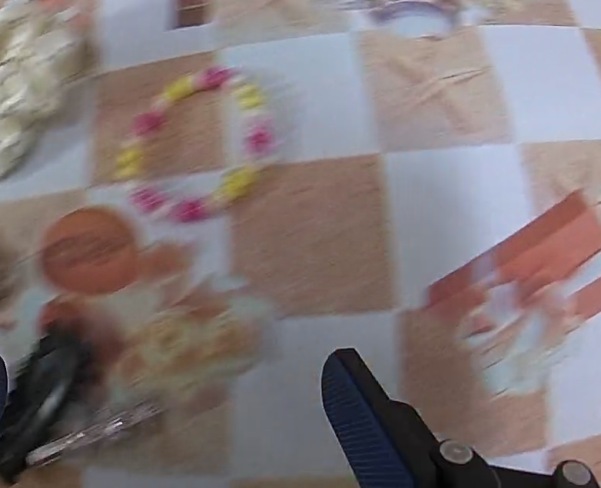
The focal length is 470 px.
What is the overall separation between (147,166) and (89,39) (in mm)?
91

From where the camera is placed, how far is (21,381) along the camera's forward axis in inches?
7.04

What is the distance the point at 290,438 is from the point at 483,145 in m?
0.146

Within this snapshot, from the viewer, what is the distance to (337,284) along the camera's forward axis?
18.9cm

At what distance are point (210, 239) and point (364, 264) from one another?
0.212ft

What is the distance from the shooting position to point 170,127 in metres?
0.207

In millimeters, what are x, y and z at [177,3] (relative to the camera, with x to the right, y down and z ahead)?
(-59, -129, 224)

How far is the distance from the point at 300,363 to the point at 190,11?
0.181 m

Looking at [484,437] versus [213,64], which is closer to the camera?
[484,437]

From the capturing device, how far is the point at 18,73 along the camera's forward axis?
17.7 centimetres

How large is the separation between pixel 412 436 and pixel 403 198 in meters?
0.124

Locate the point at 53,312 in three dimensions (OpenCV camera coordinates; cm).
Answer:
(-11.0, 3.2, 19.1)

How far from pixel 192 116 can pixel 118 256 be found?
7.2 centimetres

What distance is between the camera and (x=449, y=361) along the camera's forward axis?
179 mm

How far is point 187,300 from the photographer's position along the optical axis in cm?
19.0

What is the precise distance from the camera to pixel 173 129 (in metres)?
0.207

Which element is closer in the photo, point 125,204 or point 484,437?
point 484,437

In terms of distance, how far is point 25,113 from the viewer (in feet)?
0.613

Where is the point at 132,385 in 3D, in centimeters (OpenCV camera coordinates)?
(-6.8, 6.0, 18.3)

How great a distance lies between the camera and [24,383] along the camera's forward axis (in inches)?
7.01
